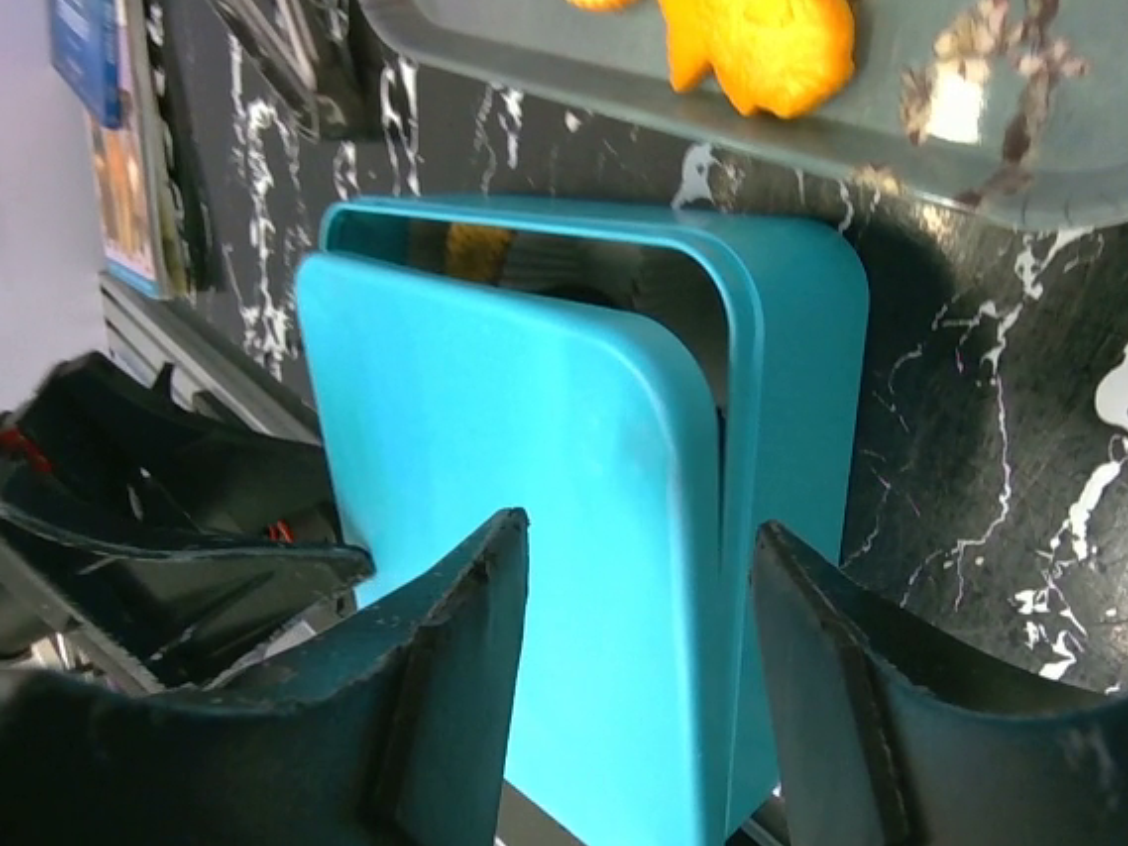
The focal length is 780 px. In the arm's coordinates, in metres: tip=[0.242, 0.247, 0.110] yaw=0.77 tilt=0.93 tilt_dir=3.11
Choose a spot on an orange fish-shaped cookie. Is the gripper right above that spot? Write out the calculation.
Orange fish-shaped cookie: pixel (764, 18)
Going straight down, the gripper lands at: (750, 485)
Error right in the picture ≈ -0.019 m
Error up in the picture ≈ 0.104 m
Picture right, in the arm's axes = (cos(yaw), sin(yaw)) = (cos(0.77), sin(0.77)) = (0.718, 0.696)
Picture up, in the arm's axes = (-sin(yaw), cos(yaw)) = (-0.696, 0.718)
Move = error right × picture right + error up × picture up = -0.019 × (0.718, 0.696) + 0.104 × (-0.696, 0.718) = (-0.086, 0.061) m
Target = tip + move = (0.242, 0.247) + (-0.086, 0.061) = (0.156, 0.308) m
Distance to move = √((-0.086)² + 0.061²) = 0.105 m
Lined up (within 0.02 m)? 0.105 ≥ 0.02, so no
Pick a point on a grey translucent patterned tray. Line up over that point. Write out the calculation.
Grey translucent patterned tray: pixel (1041, 88)
Going straight down, the gripper lands at: (750, 485)
Error right in the picture ≈ 0.039 m
Error up in the picture ≈ 0.086 m
Picture right, in the arm's axes = (cos(yaw), sin(yaw)) = (cos(0.77), sin(0.77)) = (0.718, 0.696)
Picture up, in the arm's axes = (-sin(yaw), cos(yaw)) = (-0.696, 0.718)
Move = error right × picture right + error up × picture up = 0.039 × (0.718, 0.696) + 0.086 × (-0.696, 0.718) = (-0.032, 0.089) m
Target = tip + move = (0.242, 0.247) + (-0.032, 0.089) = (0.210, 0.336) m
Distance to move = √((-0.032)² + 0.089²) = 0.095 m
Lined up to begin with (within 0.02 m)? 0.095 ≥ 0.02, so no
